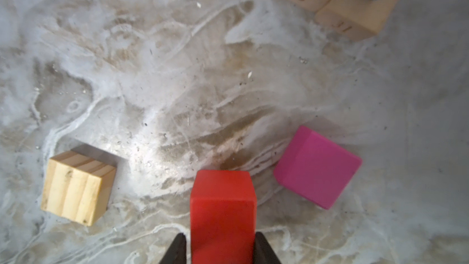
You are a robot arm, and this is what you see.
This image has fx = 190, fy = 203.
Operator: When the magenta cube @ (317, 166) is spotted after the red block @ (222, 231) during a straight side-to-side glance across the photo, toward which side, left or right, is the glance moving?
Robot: right
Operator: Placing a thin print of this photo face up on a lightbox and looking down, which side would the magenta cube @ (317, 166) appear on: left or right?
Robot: right
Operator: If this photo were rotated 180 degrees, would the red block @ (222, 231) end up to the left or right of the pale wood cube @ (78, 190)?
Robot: left
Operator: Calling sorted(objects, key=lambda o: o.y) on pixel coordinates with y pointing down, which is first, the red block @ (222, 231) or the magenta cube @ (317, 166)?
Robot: the magenta cube
